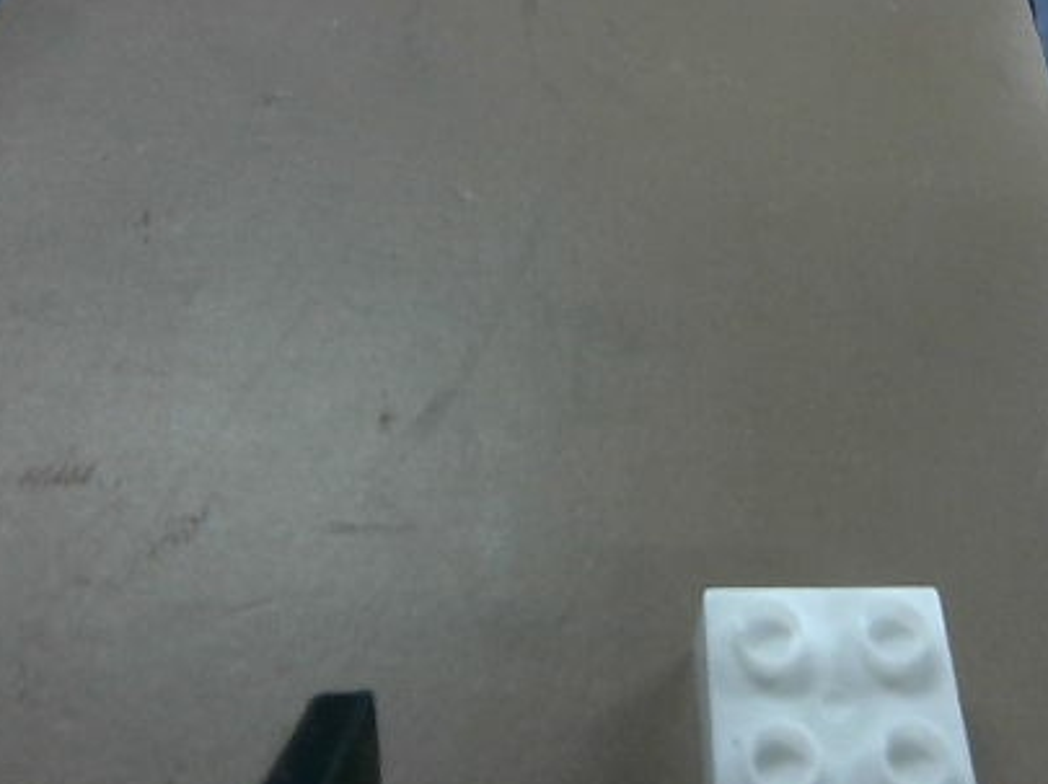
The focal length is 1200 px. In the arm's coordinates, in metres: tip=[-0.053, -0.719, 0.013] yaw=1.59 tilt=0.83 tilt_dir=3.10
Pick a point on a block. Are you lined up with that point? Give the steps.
Block: at (837, 762)
Spot straight below the gripper: (740, 725)
Error right in the image: about 0.010 m
Error up in the image: about -0.010 m
Image right, in the arm's axes = (cos(yaw), sin(yaw)) = (cos(1.59), sin(1.59)) = (-0.019, 1.000)
Image up, in the arm's axes = (-sin(yaw), cos(yaw)) = (-1.000, -0.019)
Move = error right * image right + error up * image up = 0.010 * (-0.019, 1.000) + (-0.010) * (-1.000, -0.019) = (0.010, 0.010) m
New position = tip + move = (-0.053, -0.719) + (0.010, 0.010) = (-0.043, -0.709) m
Distance to move = sqrt(0.010^2 + 0.010^2) = 0.014 m
Lined up (within 0.02 m)? 0.014 < 0.02, so yes
